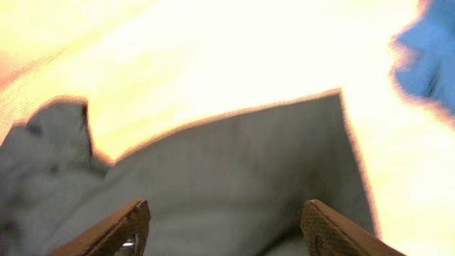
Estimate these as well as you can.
end effector centering move for the blue garment at x=427, y=80 = 192 mm right; 21 mm up
claw tip to the dark garment at x=226, y=178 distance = 190 mm
the blue garment at x=427, y=80 along-axis distance ahead of gripper = 146 mm
